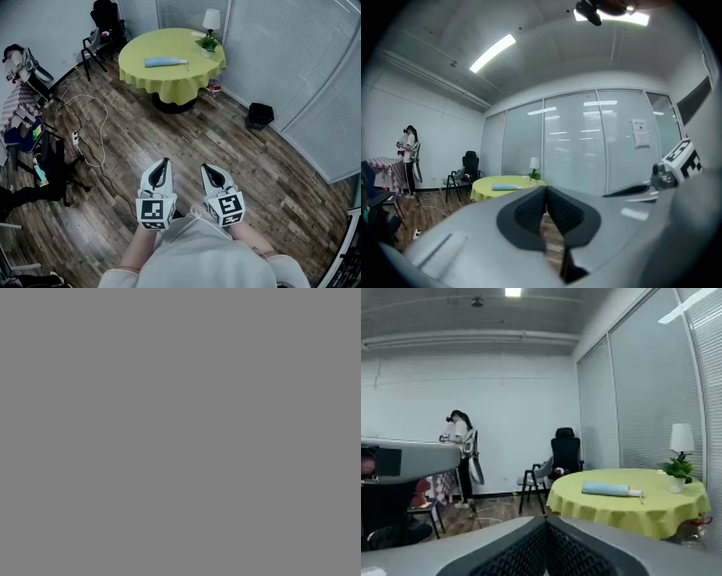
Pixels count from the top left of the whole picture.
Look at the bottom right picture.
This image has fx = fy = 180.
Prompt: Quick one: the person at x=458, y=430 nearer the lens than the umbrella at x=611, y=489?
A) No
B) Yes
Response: A

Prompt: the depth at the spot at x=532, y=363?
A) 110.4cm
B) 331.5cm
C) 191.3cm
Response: B

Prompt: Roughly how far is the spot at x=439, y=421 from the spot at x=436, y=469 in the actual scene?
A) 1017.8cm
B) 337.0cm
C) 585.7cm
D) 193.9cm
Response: B

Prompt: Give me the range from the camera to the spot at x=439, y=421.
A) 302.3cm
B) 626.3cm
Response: A

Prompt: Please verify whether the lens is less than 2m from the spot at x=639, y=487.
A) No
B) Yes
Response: B

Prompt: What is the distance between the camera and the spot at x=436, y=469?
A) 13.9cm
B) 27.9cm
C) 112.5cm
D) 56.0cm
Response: A

